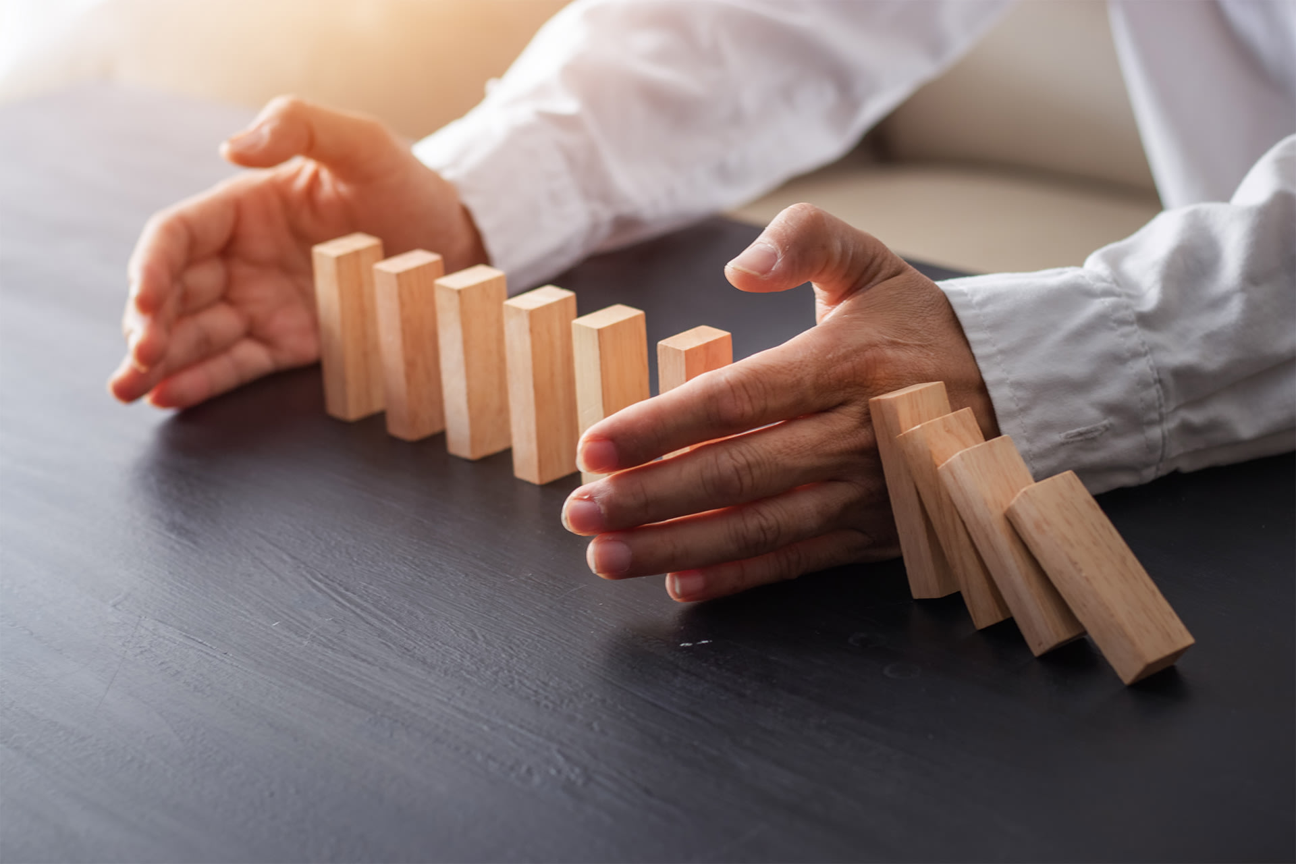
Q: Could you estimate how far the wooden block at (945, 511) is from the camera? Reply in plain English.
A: Maybe 62.5 centimetres.
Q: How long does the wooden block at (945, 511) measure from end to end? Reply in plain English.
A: I'd put the wooden block at (945, 511) at 7.2 centimetres.
